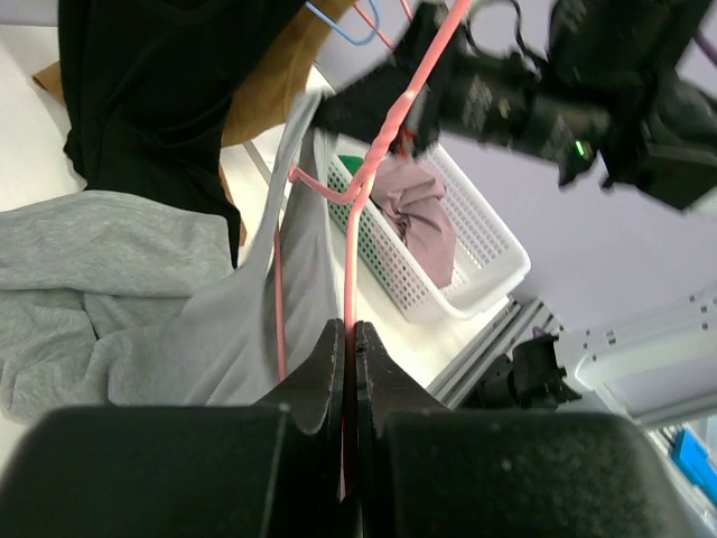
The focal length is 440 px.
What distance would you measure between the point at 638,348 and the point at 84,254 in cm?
57.7

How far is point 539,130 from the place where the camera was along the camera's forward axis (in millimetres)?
282

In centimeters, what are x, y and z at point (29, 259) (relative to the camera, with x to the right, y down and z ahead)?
(-31.1, -1.3, 40.6)

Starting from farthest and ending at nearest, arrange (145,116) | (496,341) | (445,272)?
(496,341) > (445,272) > (145,116)

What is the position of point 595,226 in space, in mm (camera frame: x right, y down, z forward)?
(414, -81, 763)

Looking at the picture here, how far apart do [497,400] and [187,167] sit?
50.5cm

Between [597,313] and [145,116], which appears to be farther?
[597,313]

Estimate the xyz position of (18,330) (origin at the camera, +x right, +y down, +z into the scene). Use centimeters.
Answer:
(-29.6, 4.9, 37.4)

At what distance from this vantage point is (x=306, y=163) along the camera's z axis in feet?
1.08

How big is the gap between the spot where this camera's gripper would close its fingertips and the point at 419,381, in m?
0.48

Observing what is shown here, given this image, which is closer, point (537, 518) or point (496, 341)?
point (537, 518)

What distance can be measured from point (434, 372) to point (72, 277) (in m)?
0.46

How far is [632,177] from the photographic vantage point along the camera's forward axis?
27.7cm

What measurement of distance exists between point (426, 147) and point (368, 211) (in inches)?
11.27

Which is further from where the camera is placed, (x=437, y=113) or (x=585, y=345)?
(x=585, y=345)

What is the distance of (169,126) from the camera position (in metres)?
0.49

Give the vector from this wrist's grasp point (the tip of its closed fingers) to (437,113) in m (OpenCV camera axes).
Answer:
(0.053, -0.125, 0.141)

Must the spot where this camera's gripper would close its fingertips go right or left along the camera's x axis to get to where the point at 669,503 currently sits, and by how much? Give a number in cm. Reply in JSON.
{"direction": "right", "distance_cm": 2.4}

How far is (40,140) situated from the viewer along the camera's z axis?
499 mm

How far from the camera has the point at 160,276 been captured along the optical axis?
1.474 ft

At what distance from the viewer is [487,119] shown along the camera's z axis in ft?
0.95

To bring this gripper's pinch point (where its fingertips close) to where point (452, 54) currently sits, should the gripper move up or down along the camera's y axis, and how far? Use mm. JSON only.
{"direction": "up", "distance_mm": 156}

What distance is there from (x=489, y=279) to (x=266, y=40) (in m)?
0.50

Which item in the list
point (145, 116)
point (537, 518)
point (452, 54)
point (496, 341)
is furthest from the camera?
point (496, 341)

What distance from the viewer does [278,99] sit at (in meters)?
0.51

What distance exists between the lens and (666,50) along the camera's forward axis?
9.44 inches

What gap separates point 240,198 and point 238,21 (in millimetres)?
252
